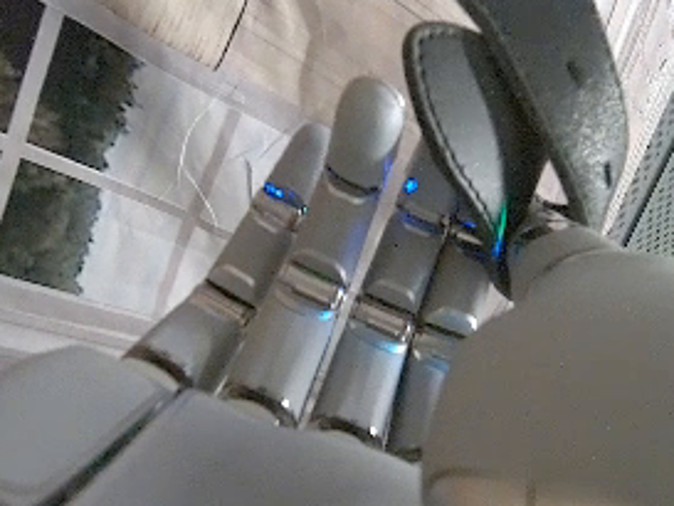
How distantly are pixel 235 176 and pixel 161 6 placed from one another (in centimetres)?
11.5

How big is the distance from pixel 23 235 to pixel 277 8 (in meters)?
0.230

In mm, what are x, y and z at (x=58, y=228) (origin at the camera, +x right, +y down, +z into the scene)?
(-198, -14, 406)

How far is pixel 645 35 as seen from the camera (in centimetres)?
52.8

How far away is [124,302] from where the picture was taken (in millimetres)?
439

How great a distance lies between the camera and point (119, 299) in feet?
1.429

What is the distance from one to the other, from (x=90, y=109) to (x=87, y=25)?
4.9 cm

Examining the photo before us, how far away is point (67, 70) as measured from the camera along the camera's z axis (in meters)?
0.388

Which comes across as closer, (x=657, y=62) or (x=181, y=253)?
(x=181, y=253)

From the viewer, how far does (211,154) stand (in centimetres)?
42.7

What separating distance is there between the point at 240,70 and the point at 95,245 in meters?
0.161

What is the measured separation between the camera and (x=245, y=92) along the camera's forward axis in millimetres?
416

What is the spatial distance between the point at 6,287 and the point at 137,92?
0.157 metres

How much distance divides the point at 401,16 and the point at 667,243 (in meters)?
1.145

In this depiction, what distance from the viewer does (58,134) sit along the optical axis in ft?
1.295

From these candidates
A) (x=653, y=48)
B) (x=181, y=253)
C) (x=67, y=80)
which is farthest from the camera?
(x=653, y=48)

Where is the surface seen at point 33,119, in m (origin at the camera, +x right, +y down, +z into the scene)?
(-0.201, -0.080, 0.387)

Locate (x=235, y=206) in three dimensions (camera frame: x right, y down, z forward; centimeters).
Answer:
(-7.9, -3.2, 44.5)

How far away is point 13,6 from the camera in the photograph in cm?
37.0

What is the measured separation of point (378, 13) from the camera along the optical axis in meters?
0.409

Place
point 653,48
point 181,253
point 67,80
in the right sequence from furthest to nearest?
point 653,48
point 181,253
point 67,80

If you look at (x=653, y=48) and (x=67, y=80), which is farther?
(x=653, y=48)
